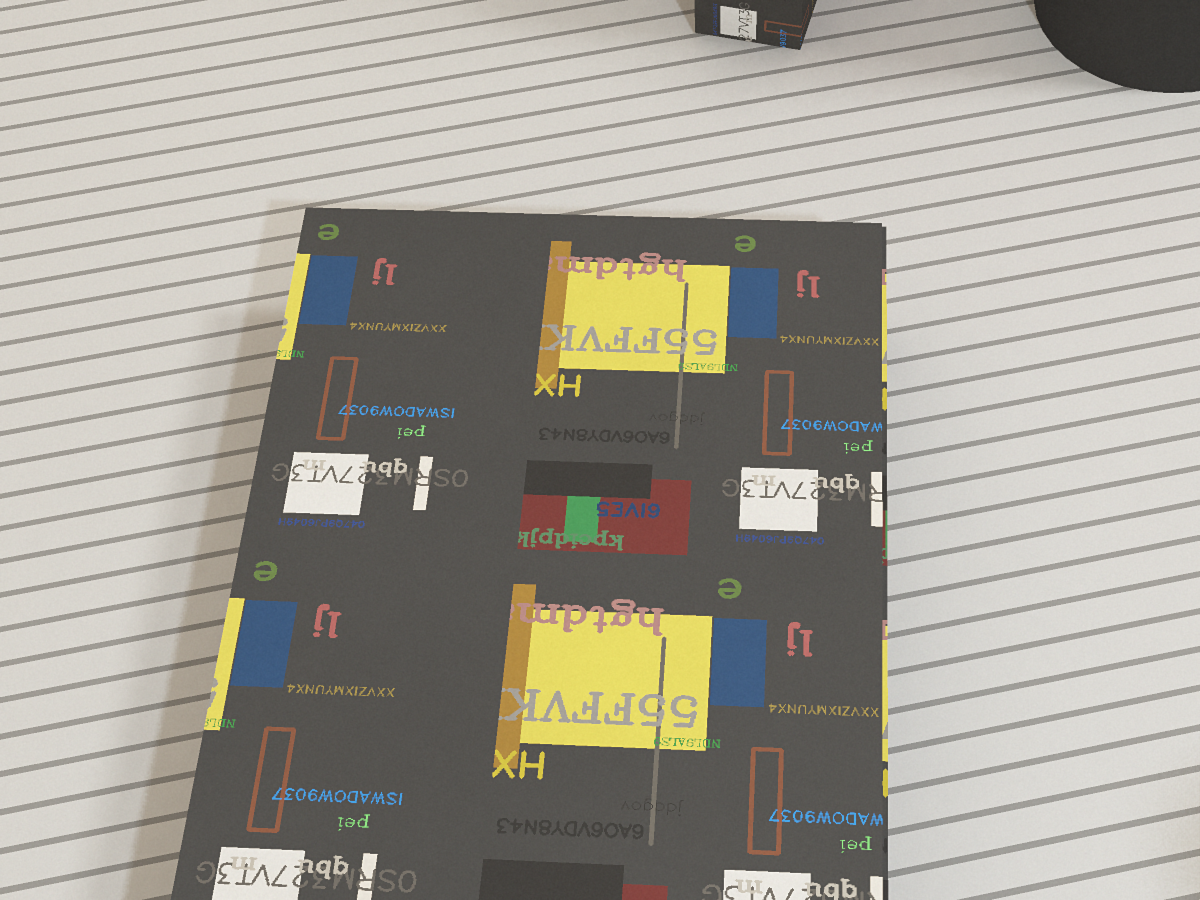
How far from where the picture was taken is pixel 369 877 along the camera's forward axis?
0.423 metres

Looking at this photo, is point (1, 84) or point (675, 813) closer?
point (675, 813)

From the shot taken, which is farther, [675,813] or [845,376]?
[845,376]

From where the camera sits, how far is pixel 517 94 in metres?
0.585

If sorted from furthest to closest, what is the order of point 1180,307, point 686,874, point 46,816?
point 1180,307 → point 46,816 → point 686,874

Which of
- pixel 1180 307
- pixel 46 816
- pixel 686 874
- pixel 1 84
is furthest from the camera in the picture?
pixel 1 84

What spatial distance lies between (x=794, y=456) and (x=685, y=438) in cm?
2.1

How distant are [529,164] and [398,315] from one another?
0.082 metres

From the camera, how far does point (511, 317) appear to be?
1.643ft

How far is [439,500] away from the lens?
473 millimetres

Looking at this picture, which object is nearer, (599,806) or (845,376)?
(599,806)

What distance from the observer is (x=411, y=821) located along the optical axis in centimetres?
43.0

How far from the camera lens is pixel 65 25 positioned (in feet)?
1.985

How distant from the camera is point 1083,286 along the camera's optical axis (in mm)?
542

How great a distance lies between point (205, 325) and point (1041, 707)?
0.198 meters

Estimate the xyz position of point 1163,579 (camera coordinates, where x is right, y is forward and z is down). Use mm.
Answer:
(112, 494, 26)

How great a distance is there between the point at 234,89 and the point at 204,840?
0.222m

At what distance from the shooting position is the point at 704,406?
48.5 cm

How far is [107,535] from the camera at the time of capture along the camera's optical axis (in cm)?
50.9

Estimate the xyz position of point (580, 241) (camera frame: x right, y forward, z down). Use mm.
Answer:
(-4, 513, -43)

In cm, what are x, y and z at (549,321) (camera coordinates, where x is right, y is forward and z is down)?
(-1.0, 50.0, -2.6)

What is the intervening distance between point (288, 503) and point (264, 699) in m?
0.044

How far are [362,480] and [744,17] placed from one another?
0.569 ft
